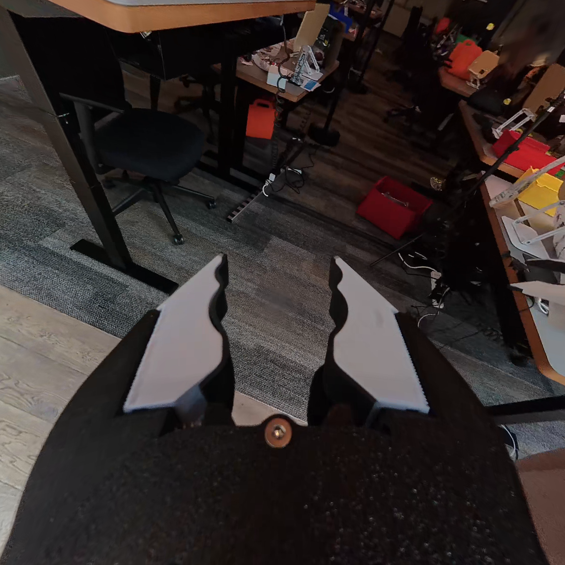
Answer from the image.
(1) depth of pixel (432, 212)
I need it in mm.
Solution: 2345
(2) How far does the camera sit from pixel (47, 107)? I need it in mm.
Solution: 628
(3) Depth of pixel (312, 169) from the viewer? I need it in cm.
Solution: 226.0
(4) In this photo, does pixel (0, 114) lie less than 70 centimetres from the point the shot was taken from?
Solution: no
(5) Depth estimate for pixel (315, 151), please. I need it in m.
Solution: 2.482
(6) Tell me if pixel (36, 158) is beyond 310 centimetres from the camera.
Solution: no
